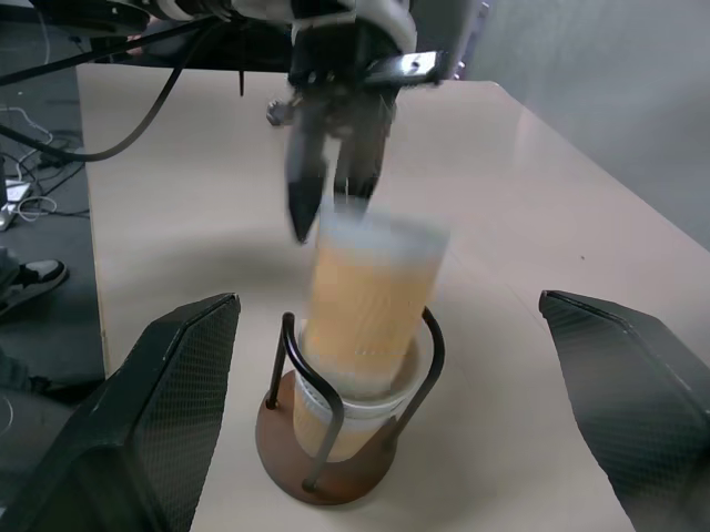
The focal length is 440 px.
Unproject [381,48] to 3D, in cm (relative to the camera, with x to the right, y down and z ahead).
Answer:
(1.6, -11.0, 22.0)

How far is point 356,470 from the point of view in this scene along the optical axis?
0.302 metres

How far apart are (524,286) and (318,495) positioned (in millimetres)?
323

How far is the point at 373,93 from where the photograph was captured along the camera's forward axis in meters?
0.229

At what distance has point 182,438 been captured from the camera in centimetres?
7.1

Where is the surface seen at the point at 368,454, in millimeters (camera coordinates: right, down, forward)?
(14, 134, 310)

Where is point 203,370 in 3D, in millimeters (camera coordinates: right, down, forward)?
(-26, 19, 80)

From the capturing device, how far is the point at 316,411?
0.248 metres

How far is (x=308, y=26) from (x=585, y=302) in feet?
0.685

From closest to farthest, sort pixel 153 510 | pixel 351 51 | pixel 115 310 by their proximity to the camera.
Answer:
pixel 153 510 < pixel 351 51 < pixel 115 310

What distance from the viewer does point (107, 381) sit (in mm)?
66

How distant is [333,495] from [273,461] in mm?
45

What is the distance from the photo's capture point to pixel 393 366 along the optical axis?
23.1cm

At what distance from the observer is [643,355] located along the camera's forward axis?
69 mm

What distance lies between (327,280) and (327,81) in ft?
0.348

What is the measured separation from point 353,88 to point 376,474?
249mm

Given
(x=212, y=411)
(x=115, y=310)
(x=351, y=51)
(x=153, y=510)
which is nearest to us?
(x=153, y=510)

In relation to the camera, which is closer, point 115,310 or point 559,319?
point 559,319

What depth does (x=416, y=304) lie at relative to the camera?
20.8 cm

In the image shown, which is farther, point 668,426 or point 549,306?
point 549,306

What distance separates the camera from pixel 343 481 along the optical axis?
0.294 metres

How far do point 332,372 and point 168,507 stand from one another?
0.540ft

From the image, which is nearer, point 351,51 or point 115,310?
point 351,51
